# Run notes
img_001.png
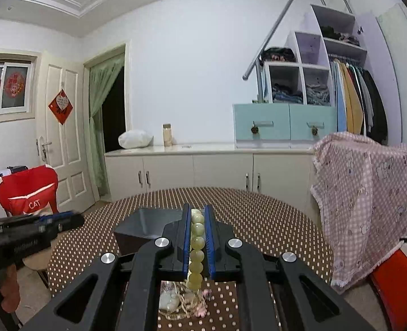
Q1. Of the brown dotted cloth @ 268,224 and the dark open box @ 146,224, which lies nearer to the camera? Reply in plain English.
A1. It's the dark open box.

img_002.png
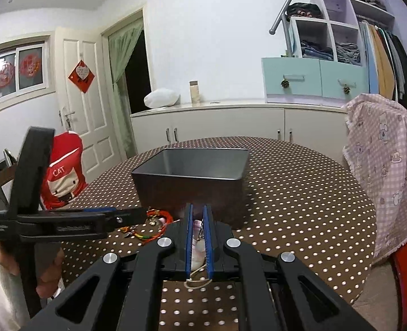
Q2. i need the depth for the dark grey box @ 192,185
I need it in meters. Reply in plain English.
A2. About 0.19 m.

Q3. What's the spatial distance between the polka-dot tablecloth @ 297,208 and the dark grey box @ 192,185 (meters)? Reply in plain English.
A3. That's roughly 0.15 m.

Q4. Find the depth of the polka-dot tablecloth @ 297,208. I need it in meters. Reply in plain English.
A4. Roughly 0.21 m from the viewpoint.

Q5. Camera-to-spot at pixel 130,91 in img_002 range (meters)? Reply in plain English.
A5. That's 2.16 m.

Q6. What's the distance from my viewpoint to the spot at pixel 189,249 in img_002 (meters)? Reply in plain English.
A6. 0.07 m, roughly.

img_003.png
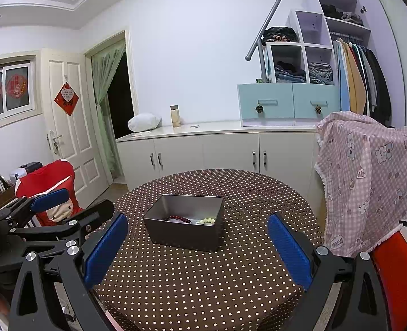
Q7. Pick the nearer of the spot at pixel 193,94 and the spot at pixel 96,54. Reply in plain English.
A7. The spot at pixel 193,94.

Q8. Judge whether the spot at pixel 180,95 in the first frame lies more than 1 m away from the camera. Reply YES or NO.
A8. YES.

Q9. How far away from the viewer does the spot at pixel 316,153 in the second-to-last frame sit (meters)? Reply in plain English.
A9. The depth is 0.36 m.

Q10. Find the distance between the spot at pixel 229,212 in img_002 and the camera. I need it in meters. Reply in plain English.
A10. Approximately 0.19 m.

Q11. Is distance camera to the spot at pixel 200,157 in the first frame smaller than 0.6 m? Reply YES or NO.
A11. NO.

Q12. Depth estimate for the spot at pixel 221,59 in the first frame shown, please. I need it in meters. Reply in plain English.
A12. 1.34 m or so.

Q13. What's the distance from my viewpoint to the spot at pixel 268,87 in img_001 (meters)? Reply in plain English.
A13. Roughly 1.02 m from the viewpoint.

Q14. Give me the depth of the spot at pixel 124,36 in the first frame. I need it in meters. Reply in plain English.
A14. Depth: 1.51 m.

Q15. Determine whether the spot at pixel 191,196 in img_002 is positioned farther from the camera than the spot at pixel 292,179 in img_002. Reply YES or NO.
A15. NO.

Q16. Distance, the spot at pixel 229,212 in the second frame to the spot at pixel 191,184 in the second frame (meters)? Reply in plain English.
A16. About 0.05 m apart.

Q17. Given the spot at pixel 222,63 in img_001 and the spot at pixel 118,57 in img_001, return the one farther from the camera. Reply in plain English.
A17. That's the spot at pixel 118,57 in img_001.

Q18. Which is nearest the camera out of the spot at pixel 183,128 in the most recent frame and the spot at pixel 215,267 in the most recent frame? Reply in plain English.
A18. The spot at pixel 215,267 in the most recent frame is closest.

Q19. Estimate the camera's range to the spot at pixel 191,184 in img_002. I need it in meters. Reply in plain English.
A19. About 0.19 m.

